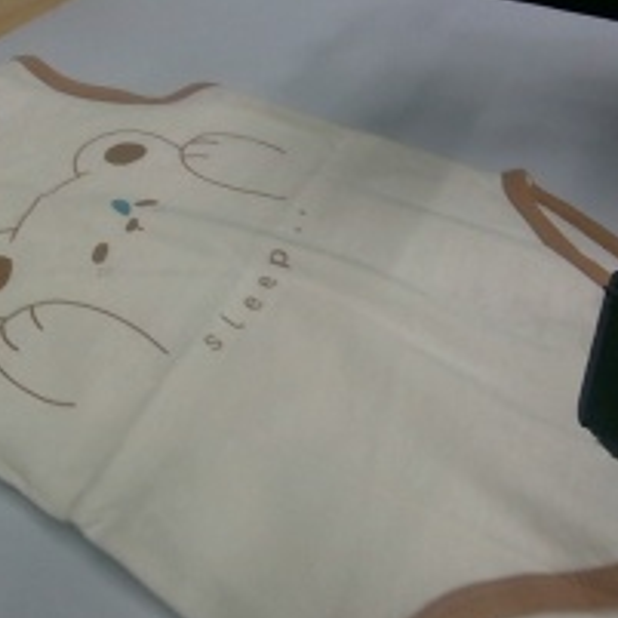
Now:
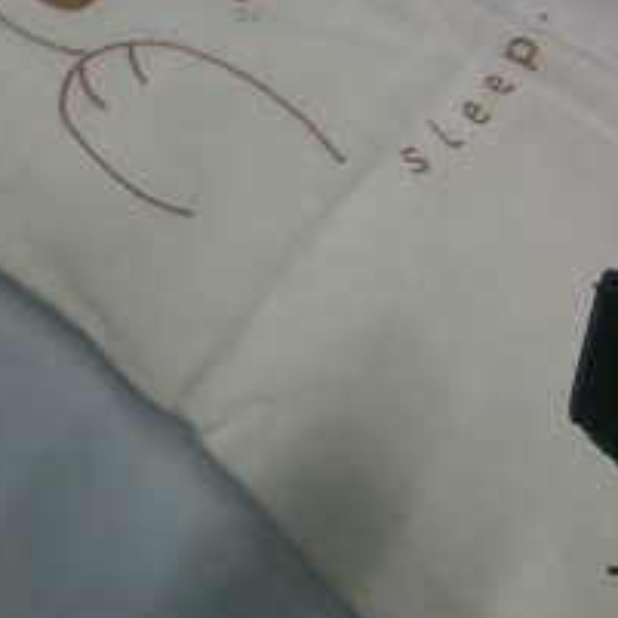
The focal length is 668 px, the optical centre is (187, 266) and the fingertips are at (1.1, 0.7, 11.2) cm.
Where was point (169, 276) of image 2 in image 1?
[62, 443]
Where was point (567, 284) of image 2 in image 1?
[311, 403]
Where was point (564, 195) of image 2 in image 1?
[309, 345]
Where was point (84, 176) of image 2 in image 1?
[8, 394]
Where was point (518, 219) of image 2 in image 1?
[279, 366]
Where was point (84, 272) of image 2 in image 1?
[11, 450]
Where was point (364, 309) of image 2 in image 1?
[182, 440]
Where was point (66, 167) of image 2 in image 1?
out of view
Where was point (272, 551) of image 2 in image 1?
[132, 592]
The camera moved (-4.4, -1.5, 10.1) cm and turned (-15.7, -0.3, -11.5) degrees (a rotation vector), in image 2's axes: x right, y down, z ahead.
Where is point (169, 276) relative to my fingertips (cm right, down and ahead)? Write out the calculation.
Same point in image 1: (62, 443)
Lens distortion: small
Corrected for the turn = (62, 443) rotated by (15.7, 0.3, 11.5) degrees = (55, 230)
Shift in x = 55 − 169 = -114 px
Pixels from centre = 55 − 187 = -132 px
Depth = (focal length × move right − pixels from centre × move ahead) / shift = (668 × (-4.4) − (-132) × 10.1) / (-114) = (-2939.2 − (-1333.2)) / (-114) = -1606 / (-114) = 14.1 cm
Right of the camera = (x − centre x) × depth / focal length = (169 − 187) × 14.1 / 668 = -0.4 cm
Down from the camera = (y − centre y) × depth / focal length = (276 − 266) × 14.1 / 668 = 0.2 cm
Offset = (right, down, depth) − fingertips = (-0.4, 0.2, 14.1) − (1.1, 0.7, 11.2) = (-1.5, -0.5, 2.9) cm
Between the fingers? no
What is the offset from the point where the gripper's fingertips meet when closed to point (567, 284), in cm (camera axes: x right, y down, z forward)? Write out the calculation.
Same point in image 1: (311, 403)
Lens distortion: small
Corrected for the turn = (311, 403) rotated by (15.7, 0.3, 11.5) degrees = (301, 241)
Shift in x = 301 − 567 = -266 px
Pixels from centre = 301 − 187 = 114 px
Depth = (focal length × move right − pixels from centre × move ahead) / shift = (668 × (-4.4) − 114 × 10.1) / (-266) = (-2939.2 − 1151.4) / (-266) = -4090.6 / (-266) = 15.4 cm
Right of the camera = (x − centre x) × depth / focal length = (567 − 187) × 15.4 / 668 = 8.8 cm
Down from the camera = (y − centre y) × depth / focal length = (284 − 266) × 15.4 / 668 = 0.4 cm
Offset = (right, down, depth) − fingertips = (8.8, 0.4, 15.4) − (1.1, 0.7, 11.2) = (7.7, -0.3, 4.2) cm
Between the fingers? no
